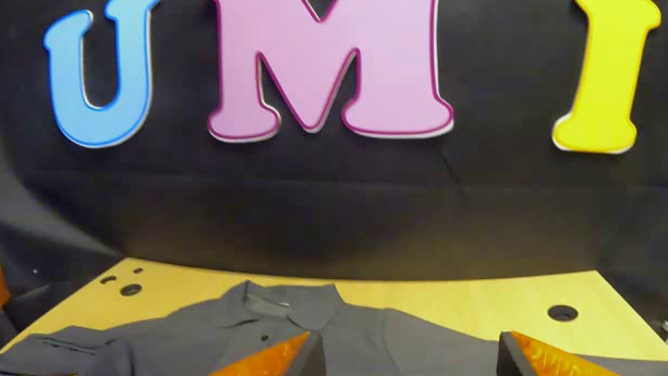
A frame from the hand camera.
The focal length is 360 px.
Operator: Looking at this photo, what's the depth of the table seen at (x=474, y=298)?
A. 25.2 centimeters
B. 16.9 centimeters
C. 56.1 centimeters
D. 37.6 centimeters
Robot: C. 56.1 centimeters
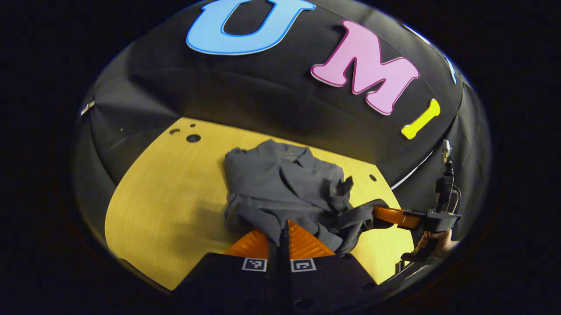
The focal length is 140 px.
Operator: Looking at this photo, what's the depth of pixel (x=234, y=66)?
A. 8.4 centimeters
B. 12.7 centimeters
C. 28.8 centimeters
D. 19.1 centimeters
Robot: C. 28.8 centimeters
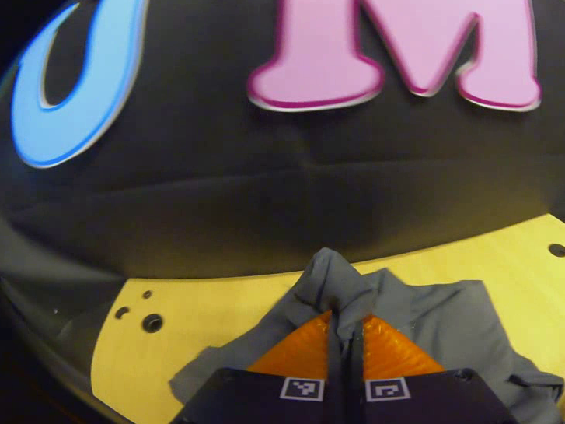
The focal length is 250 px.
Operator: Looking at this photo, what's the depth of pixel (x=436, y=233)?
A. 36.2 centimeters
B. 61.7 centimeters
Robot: A. 36.2 centimeters
